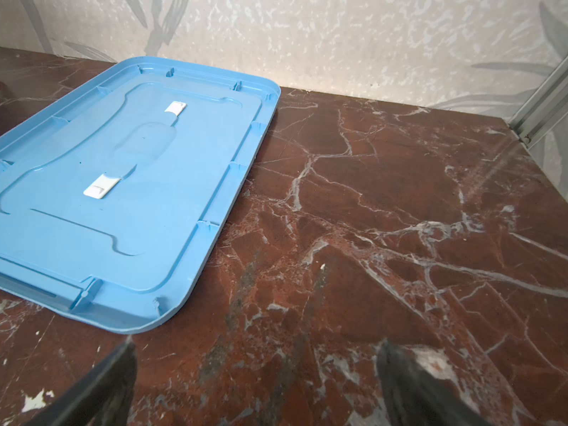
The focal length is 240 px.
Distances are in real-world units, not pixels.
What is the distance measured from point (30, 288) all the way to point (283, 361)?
6.96 inches

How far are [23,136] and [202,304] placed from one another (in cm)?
26.4

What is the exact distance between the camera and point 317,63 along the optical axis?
1.275 ft

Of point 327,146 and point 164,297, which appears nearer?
point 164,297

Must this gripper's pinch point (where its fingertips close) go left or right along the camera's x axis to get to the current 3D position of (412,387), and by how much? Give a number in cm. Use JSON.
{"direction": "right", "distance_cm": 5.2}

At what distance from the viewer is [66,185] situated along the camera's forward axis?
0.651 feet

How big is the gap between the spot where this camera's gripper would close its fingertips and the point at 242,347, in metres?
0.07

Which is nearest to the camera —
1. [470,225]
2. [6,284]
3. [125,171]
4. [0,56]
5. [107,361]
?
[107,361]

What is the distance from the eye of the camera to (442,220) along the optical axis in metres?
0.24

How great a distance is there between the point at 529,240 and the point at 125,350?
321 millimetres

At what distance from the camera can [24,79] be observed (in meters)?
0.31

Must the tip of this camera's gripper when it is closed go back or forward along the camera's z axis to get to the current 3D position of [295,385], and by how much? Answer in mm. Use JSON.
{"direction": "forward", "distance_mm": 52}

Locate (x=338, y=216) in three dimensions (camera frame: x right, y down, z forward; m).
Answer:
(0.048, 0.003, 0.231)

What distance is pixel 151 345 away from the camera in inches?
5.61

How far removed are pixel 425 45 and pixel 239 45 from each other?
26.8 centimetres

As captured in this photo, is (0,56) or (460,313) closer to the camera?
(460,313)

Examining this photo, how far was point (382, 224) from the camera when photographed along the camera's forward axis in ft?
0.76

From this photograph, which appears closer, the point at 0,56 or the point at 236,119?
the point at 236,119

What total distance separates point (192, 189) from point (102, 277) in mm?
98

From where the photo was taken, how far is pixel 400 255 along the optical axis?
21.5cm

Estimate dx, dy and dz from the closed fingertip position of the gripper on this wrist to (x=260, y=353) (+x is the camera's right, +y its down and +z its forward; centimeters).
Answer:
(-0.3, 3.3, 5.9)

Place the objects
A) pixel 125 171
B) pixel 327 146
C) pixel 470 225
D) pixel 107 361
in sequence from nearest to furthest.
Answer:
pixel 107 361 → pixel 125 171 → pixel 470 225 → pixel 327 146

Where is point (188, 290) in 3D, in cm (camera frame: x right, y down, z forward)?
(-6.3, 4.8, 15.0)

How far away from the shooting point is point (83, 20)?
0.36m

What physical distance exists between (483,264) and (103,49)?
1.969 ft

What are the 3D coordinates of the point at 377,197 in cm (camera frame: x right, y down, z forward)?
(9.1, -1.4, 25.3)

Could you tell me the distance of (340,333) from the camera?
16.8 cm
